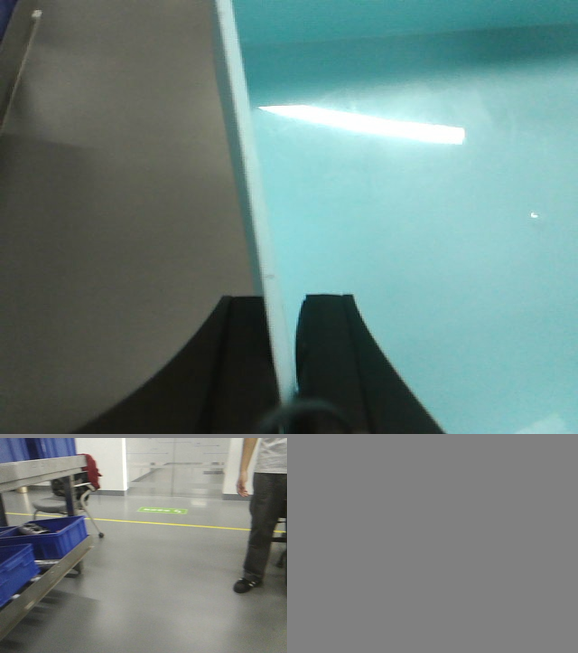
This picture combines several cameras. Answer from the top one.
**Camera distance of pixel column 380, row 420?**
It's roughly 6.7 centimeters from the lens.

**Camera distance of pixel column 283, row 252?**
It's roughly 19.8 centimeters from the lens.

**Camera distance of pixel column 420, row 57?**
It's roughly 25.1 centimeters from the lens.

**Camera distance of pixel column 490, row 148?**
It's roughly 24.0 centimeters from the lens.

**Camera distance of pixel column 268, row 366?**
It's roughly 8.5 centimeters from the lens.

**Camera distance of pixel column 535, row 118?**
It's roughly 27.0 centimeters from the lens.

